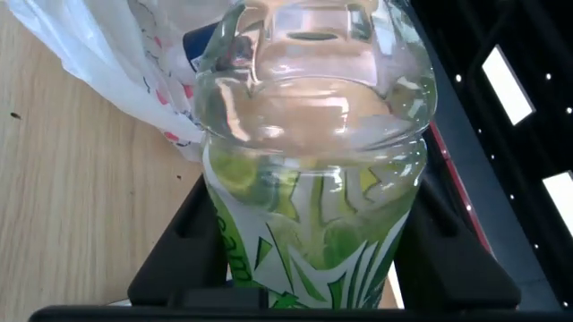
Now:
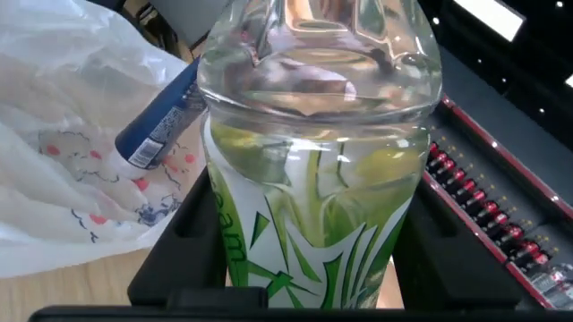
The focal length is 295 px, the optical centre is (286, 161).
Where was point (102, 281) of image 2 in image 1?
[135, 151]
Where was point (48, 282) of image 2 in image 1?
[94, 125]
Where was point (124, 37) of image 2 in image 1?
out of view
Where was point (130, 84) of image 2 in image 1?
out of view
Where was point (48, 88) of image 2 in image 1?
out of view
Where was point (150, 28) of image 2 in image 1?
out of view
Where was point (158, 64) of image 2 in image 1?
out of view
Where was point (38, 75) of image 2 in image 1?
out of view
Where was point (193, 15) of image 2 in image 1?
out of view
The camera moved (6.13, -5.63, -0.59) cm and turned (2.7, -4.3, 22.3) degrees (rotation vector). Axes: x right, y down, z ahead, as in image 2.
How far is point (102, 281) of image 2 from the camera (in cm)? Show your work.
In image 1: (135, 151)
Lens distortion: small
Without the rotation = (135, 151) rotated by (-2.7, 4.3, -22.3) degrees = (171, 217)
Shift in x = 171 - 102 = 69 px
Pixels from centre = 171 - 286 = -115 px
Depth = (focal length * move right - pixels from centre * move ahead) / shift = (295 * 6.13 - (-115) * (-0.59)) / 69 = (1808.35 - 67.85) / 69 = 1740.5 / 69 = 25.2 cm
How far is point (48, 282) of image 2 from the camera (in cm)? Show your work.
In image 1: (94, 125)
Lens distortion: small
Without the rotation = (94, 125) rotated by (-2.7, 4.3, -22.3) degrees = (127, 208)
Shift in x = 127 - 48 = 79 px
Pixels from centre = 127 - 286 = -159 px
Depth = (focal length * move right - pixels from centre * move ahead) / shift = (295 * 6.13 - (-159) * (-0.59)) / 79 = (1808.35 - 93.81) / 79 = 1714.54 / 79 = 21.7 cm
